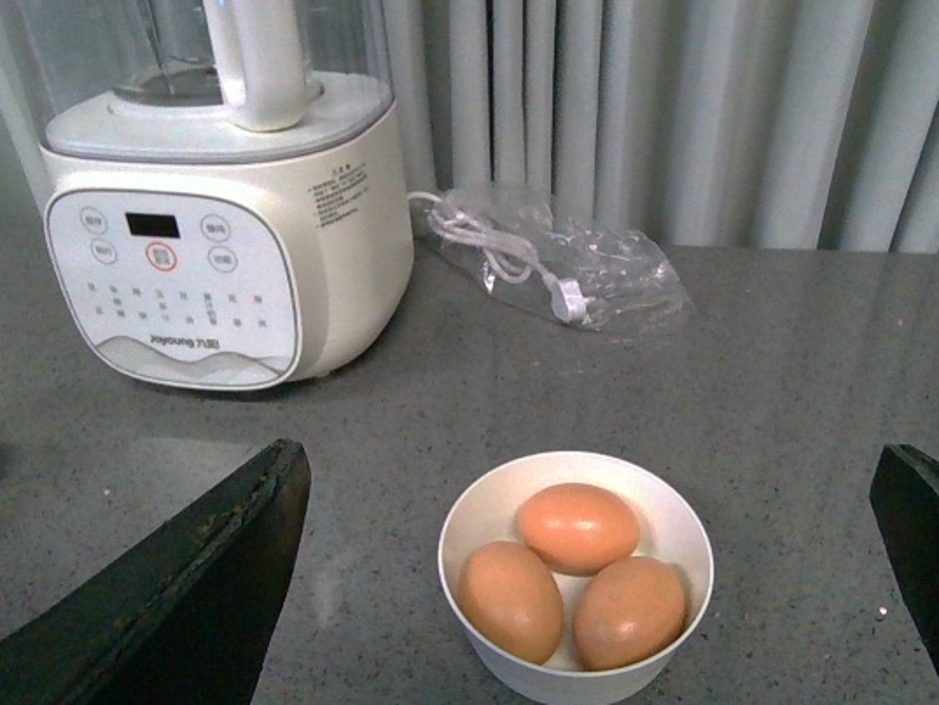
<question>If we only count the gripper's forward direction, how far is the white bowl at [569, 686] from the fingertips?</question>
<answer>The white bowl at [569, 686]: 3.2 inches.</answer>
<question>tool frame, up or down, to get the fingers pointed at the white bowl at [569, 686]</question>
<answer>It's down.</answer>
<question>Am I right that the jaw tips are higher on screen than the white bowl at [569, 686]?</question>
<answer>Yes.</answer>
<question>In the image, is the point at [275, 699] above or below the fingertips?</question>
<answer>The point at [275, 699] appears below the fingertips in the image.</answer>
